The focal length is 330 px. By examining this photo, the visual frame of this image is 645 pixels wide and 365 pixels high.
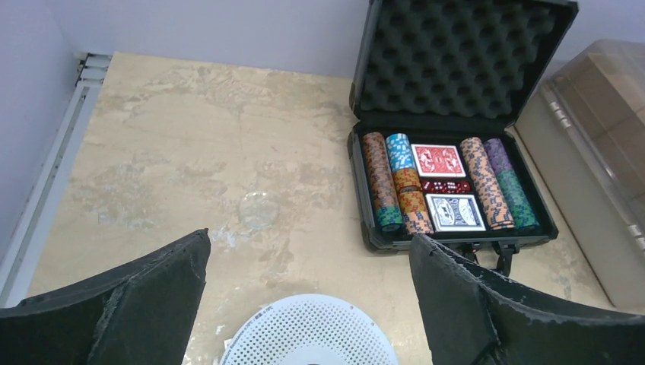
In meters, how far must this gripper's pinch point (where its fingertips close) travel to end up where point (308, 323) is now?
0.24

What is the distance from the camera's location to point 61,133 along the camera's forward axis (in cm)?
49.5

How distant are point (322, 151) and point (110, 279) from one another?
1.578 feet

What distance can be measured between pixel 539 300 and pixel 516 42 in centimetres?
57.6

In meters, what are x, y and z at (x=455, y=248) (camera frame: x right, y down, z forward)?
(0.195, 0.096, 0.495)

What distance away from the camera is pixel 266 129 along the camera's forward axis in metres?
0.56

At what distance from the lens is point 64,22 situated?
52.1 centimetres

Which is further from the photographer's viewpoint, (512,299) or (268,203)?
(268,203)

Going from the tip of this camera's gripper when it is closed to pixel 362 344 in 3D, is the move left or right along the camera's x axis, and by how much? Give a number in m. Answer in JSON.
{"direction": "right", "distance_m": 0.046}

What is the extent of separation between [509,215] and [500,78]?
23.7 cm

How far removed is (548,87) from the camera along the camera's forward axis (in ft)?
1.99

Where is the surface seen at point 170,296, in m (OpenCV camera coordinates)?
(-0.053, 0.037, 0.109)

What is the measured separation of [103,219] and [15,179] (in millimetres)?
128

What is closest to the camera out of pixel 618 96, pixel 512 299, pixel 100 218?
pixel 512 299

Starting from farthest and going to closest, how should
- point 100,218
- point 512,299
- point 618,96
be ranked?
point 618,96 → point 100,218 → point 512,299

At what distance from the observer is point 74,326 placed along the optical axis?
0.220 ft

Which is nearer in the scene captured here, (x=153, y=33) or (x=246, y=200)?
(x=246, y=200)

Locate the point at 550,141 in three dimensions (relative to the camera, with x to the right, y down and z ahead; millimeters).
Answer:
(416, -83, 604)

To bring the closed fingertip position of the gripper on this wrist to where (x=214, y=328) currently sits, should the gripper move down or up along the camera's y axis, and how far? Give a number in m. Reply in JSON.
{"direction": "down", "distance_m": 0.150}

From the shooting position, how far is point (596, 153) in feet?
1.75

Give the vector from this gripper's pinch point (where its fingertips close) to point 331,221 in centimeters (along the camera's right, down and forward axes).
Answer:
(1.3, 3.1, 35.0)

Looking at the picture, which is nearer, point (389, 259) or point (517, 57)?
point (389, 259)

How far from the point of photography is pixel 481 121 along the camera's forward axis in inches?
23.71

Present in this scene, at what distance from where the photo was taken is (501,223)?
0.51 meters

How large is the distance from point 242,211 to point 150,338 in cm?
38.3

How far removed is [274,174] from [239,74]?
8.86 inches

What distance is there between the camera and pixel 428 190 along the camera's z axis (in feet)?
1.76
